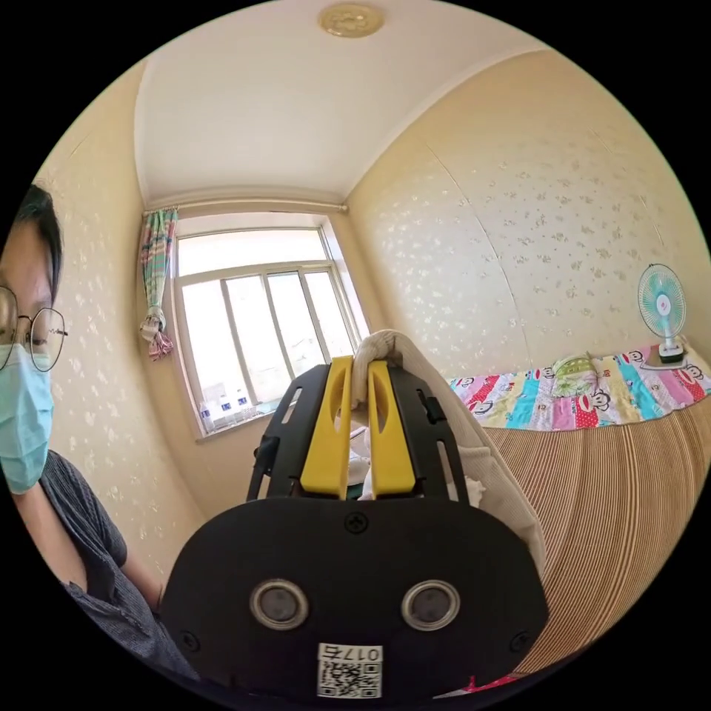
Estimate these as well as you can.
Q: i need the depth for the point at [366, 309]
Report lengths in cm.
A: 248.8 cm.
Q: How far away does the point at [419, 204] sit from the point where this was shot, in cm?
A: 168.1 cm.
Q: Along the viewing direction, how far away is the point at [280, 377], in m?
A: 2.062 m.
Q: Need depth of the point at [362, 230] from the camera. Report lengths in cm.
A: 242.6 cm.
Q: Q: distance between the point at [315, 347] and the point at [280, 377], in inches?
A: 21.2 in.
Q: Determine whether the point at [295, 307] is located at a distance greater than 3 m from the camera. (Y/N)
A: N.
